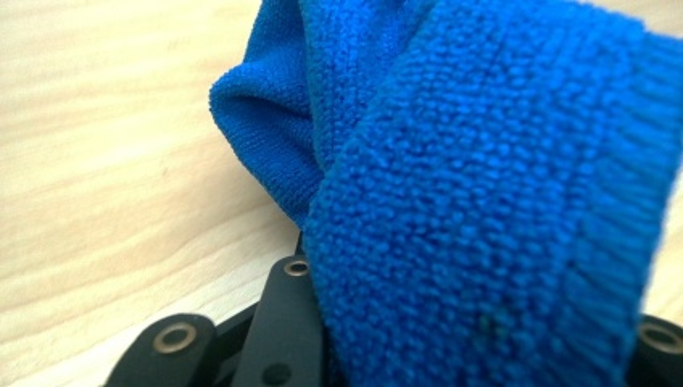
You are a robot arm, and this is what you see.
**Guess how far the fuzzy cloth seen at (484, 210) is from the lens. Answer in inches. Just the number.**
2.2

**Quick one: depth of the spot at (206, 31)? Answer in inches. Just the number.**
9.0

**For this image, determine the depth of the spot at (266, 86). Answer in inches. Just the number.**
4.1

**Of the spot at (47, 92) and the spot at (232, 265), which lies nearer to the camera?**
spot at (232, 265)

**Tell me which of the spot at (269, 352) and the spot at (187, 110) sits nearer to the lens.**
spot at (269, 352)

**How much distance separates the camera from the spot at (390, 328)? Answer in inches. Just the number.**
2.4

**Work out how far the spot at (266, 86) is from the spot at (206, 31). Answer in inches. Just the number.**
6.3

